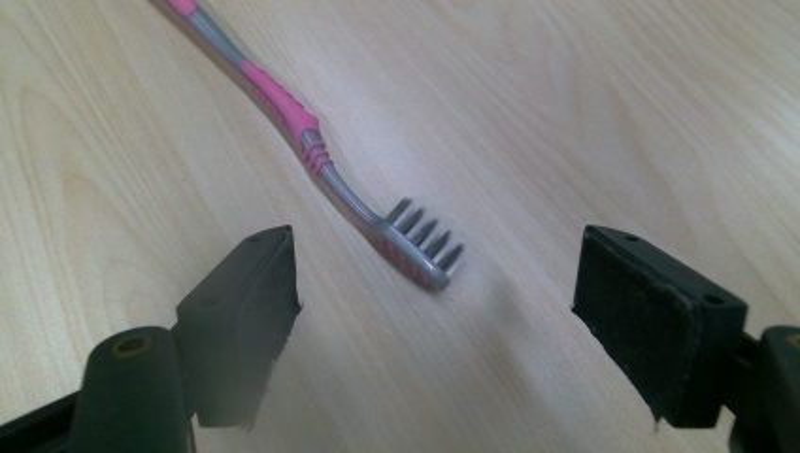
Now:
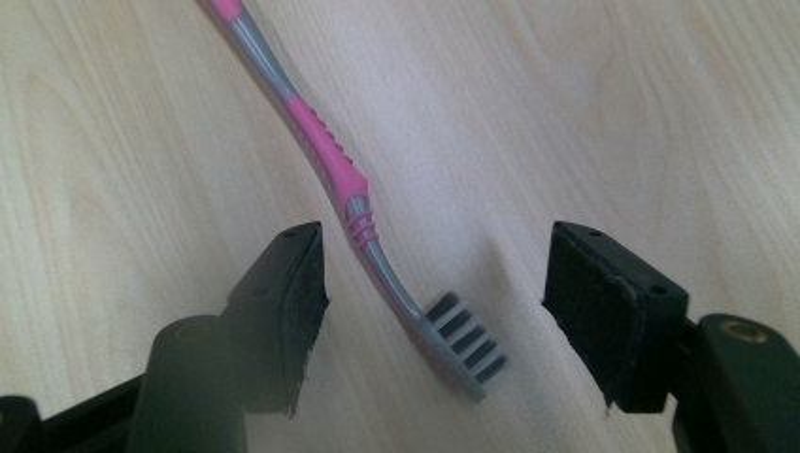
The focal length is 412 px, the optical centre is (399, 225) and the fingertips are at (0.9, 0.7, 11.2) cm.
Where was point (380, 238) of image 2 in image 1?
[335, 164]
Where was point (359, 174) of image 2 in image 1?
[309, 114]
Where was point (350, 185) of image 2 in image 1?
[301, 122]
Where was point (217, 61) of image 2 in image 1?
[180, 50]
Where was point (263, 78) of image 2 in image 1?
[218, 54]
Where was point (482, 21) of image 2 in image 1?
out of view
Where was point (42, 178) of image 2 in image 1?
[37, 166]
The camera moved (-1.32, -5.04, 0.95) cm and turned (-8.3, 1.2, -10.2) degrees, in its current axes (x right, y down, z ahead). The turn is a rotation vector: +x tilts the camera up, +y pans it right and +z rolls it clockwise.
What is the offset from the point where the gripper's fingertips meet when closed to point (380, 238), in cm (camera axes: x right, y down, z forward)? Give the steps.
In image 1: (335, 164)
Lens distortion: small
Without the rotation = (335, 164) rotated by (8.3, -1.2, 10.2) degrees = (341, 89)
Shift in y = 89 - 238 = -149 px
Pixels from centre = 89 - 225 = -136 px
Depth = (focal length * move down - pixels from centre * move ahead) / shift = (412 * (-5.04) - (-136) * 0.95) / (-149) = (-2076.48 - (-129.2)) / (-149) = -1947.28 / (-149) = 13.1 cm
Right of the camera = (x - centre x) * depth / focal length = (380 - 399) * 13.1 / 412 = -0.6 cm
Down from the camera = (y - centre y) * depth / focal length = (238 - 225) * 13.1 / 412 = 0.4 cm
Offset = (right, down, depth) - fingertips = (-0.6, 0.4, 13.1) - (0.9, 0.7, 11.2) = (-1.5, -0.3, 1.9) cm
Between the fingers? no
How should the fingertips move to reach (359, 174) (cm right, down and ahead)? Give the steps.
In image 1: (309, 114)
Lens distortion: small
Without the rotation = (309, 114) rotated by (8.3, -1.2, 10.2) degrees = (323, 30)
Shift in y = 30 - 174 = -144 px
Pixels from centre = 30 - 225 = -195 px
Depth = (focal length * move down - pixels from centre * move ahead) / shift = (412 * (-5.04) - (-195) * 0.95) / (-144) = (-2076.48 - (-185.25)) / (-144) = -1891.23 / (-144) = 13.1 cm
Right of the camera = (x - centre x) * depth / focal length = (359 - 399) * 13.1 / 412 = -1.3 cm
Down from the camera = (y - centre y) * depth / focal length = (174 - 225) * 13.1 / 412 = -1.6 cm
Offset = (right, down, depth) - fingertips = (-1.3, -1.6, 13.1) - (0.9, 0.7, 11.2) = (-2.2, -2.3, 1.9) cm
Between the fingers? no
